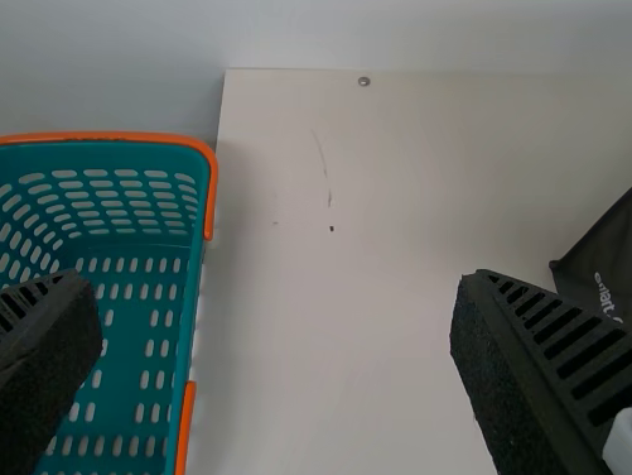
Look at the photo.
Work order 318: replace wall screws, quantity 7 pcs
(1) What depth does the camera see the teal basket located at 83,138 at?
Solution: 49.7 cm
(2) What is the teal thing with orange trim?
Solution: It is a plastic basket with slotted sides.
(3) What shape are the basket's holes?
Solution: They are elongated slots with rounded ends.
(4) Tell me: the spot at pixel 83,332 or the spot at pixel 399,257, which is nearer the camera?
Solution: the spot at pixel 83,332
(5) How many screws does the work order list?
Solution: 7 pcs
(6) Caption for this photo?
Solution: A robot gripper's view of a white surface with a basket on the left and a dark item on the right.
